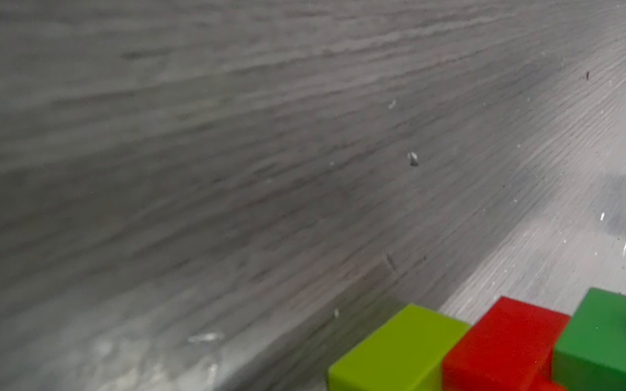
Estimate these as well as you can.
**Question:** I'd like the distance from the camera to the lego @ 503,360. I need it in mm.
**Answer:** 90 mm.

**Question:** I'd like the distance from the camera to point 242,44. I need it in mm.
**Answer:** 76 mm.

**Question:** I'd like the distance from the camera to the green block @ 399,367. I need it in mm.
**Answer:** 95 mm.

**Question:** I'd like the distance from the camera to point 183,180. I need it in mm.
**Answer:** 73 mm.

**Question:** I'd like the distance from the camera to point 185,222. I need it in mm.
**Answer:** 74 mm.

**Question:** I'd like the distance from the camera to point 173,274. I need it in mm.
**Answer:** 74 mm.

